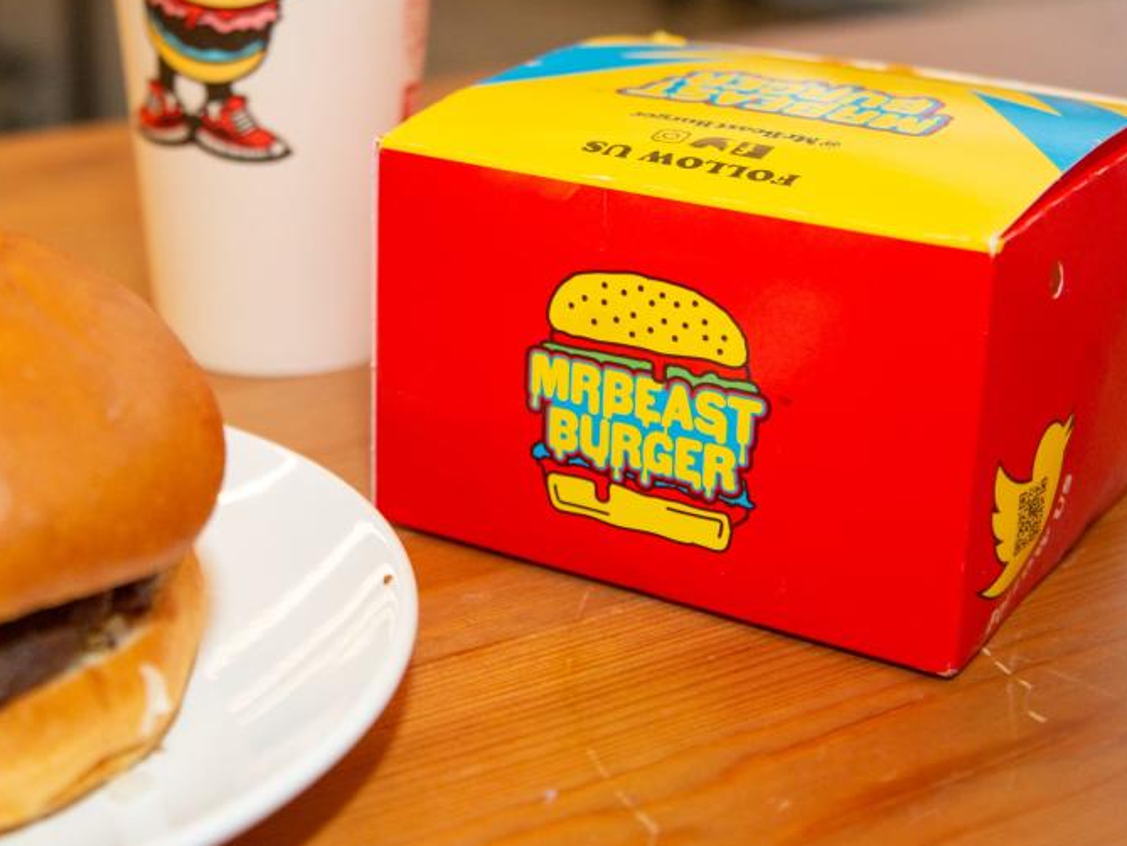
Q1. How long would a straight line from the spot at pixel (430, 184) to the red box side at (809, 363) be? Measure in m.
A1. That's roughly 0.085 meters.

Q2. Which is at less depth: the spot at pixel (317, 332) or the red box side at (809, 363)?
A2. The red box side at (809, 363) sits closer.

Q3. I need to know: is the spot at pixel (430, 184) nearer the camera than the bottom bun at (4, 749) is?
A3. no

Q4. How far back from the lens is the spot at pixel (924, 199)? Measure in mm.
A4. It's roughly 483 millimeters from the lens.

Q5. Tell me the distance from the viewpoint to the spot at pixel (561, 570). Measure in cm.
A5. Looks like 54.1 centimeters.

